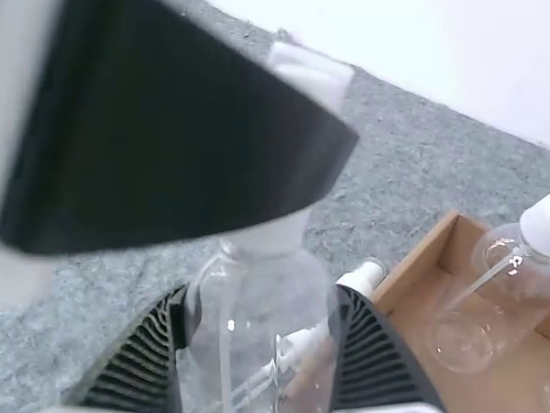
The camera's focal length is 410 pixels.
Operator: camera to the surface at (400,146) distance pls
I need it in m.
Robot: 0.487
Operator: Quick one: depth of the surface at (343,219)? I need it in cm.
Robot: 40.2
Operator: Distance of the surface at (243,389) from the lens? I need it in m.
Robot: 0.113
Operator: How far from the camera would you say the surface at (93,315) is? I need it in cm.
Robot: 27.0
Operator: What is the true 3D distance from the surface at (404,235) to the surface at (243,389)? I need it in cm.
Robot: 31.3
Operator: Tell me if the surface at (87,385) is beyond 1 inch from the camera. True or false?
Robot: True
